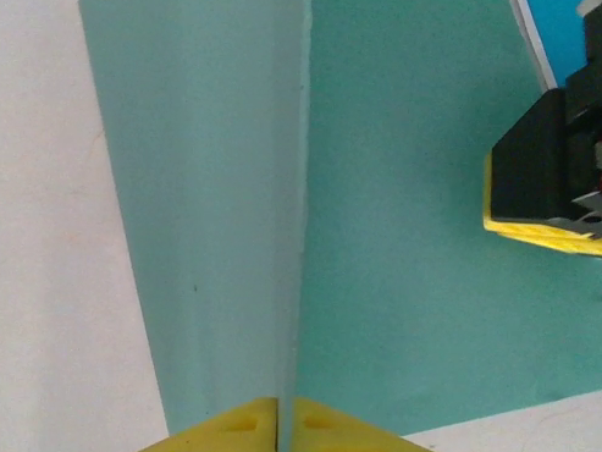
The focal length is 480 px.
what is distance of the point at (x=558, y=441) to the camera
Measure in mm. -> 253 mm
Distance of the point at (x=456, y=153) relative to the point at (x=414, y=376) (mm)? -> 127 mm
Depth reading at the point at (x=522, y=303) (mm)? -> 265 mm
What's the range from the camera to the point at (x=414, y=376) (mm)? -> 262 mm
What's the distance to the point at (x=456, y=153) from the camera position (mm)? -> 279 mm
